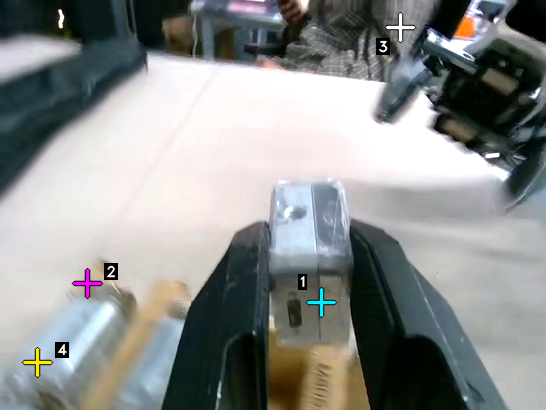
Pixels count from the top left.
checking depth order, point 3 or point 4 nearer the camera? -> point 4
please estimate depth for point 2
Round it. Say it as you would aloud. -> seventeen centimetres
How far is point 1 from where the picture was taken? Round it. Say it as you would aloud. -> nine centimetres
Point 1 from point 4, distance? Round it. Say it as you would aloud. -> eleven centimetres
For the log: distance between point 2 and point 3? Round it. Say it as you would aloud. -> one hundred two centimetres
